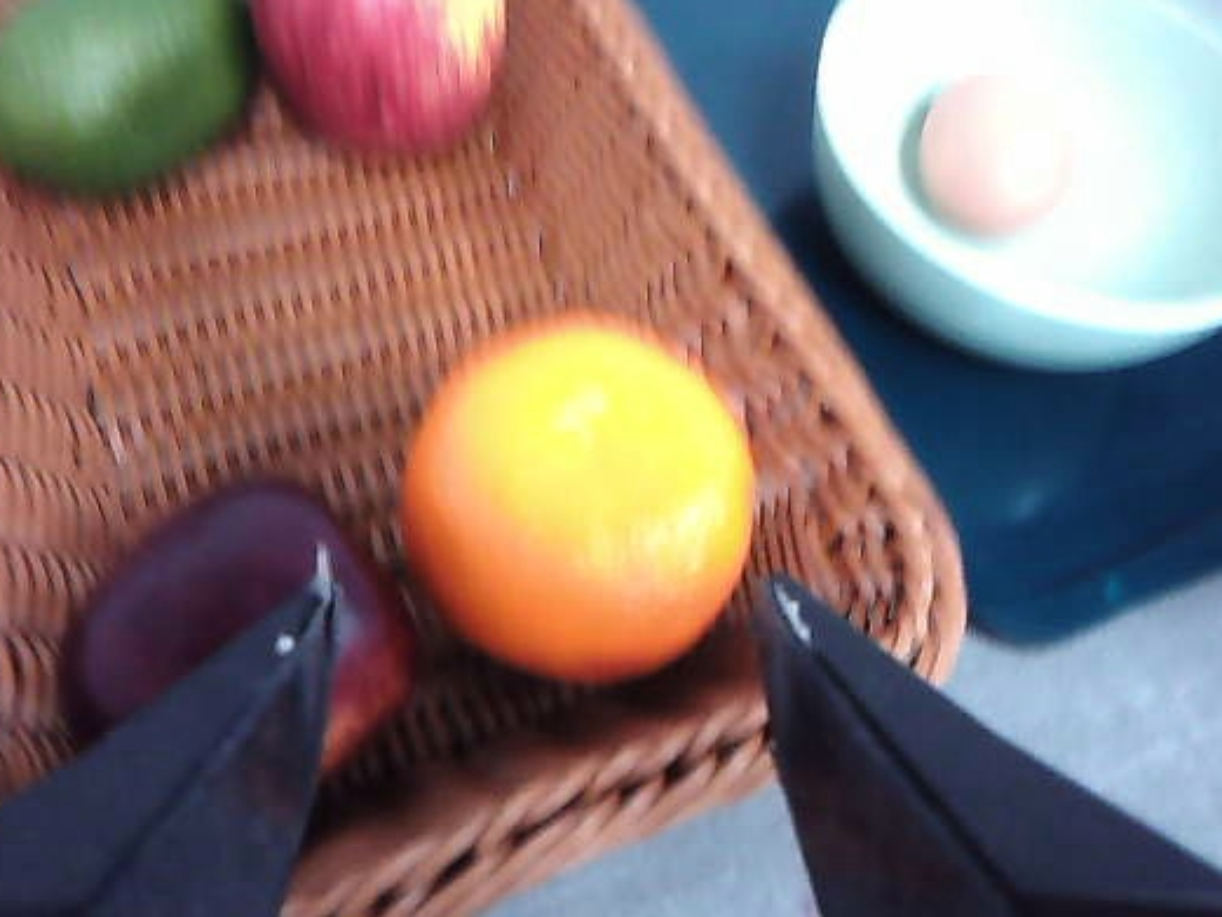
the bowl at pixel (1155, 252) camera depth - 32.2 centimetres
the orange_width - 7.4 centimetres
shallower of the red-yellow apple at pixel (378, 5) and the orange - the orange
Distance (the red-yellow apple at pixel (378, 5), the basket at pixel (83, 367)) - 12.1 centimetres
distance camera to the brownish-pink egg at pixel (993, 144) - 33.6 centimetres
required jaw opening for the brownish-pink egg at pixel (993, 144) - 4.5 centimetres
